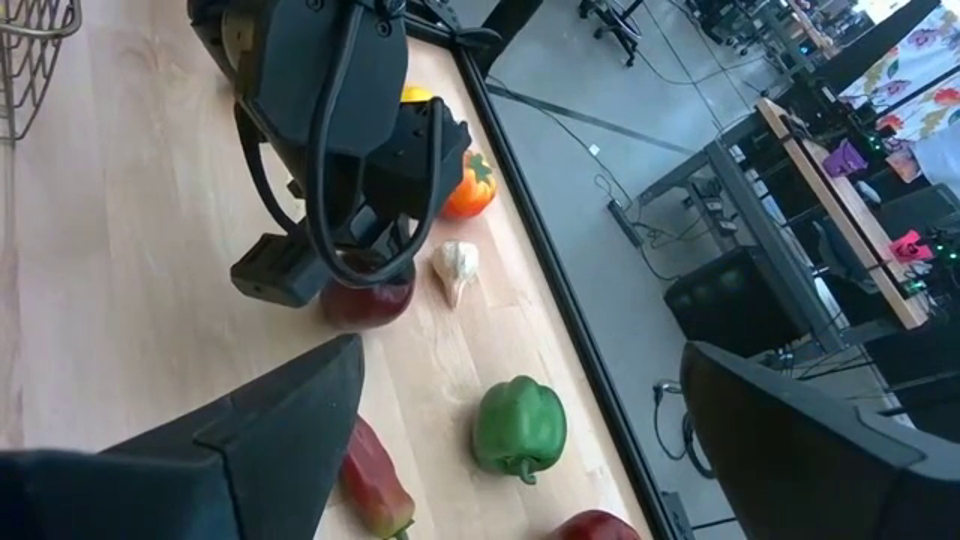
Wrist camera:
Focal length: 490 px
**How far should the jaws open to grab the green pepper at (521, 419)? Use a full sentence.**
Edge to edge, the green pepper at (521, 419) spans 7.8 centimetres.

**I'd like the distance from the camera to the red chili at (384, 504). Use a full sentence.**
The estimated depth of the red chili at (384, 504) from the camera is 33.7 centimetres.

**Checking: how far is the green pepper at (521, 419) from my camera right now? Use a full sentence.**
The green pepper at (521, 419) sits 40.4 centimetres from the camera.

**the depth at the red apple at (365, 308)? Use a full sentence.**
The z-distance from the camera to the red apple at (365, 308) is 36.8 centimetres.

